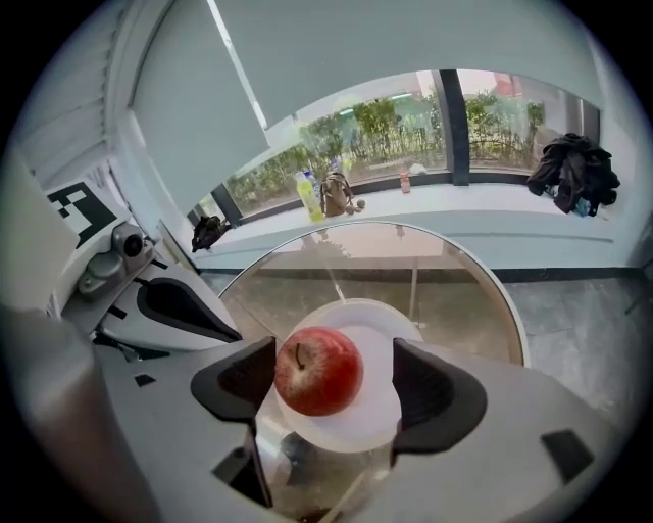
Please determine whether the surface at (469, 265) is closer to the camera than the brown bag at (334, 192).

yes

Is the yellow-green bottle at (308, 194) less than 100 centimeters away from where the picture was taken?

yes

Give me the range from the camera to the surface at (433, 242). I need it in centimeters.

28.4 centimeters

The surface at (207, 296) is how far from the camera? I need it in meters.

0.126 meters

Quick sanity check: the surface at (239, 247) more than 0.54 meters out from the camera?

yes

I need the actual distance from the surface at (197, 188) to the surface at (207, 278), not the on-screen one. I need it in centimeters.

128.4 centimeters

